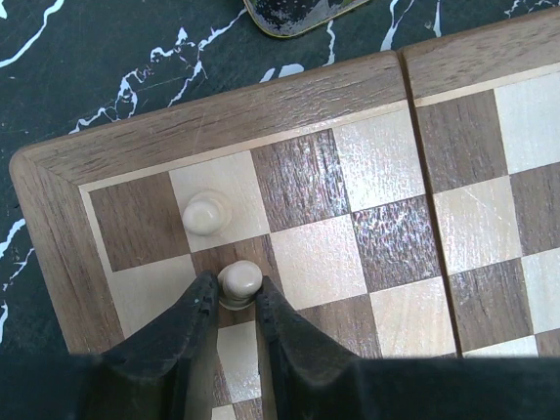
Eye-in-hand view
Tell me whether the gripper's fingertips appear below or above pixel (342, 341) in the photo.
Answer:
above
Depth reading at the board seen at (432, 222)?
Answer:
15.1 cm
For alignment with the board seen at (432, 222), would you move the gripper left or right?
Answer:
right
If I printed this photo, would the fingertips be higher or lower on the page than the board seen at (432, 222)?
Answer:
lower
